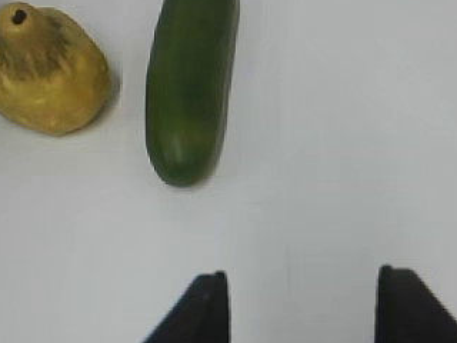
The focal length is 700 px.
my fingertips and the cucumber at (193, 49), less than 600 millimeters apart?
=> Yes
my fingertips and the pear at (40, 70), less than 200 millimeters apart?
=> No
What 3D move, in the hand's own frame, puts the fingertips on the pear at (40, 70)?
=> Left by 131 millimeters, down by 30 millimeters, forward by 258 millimeters
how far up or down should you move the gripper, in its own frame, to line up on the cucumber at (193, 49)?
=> Down by 28 millimeters
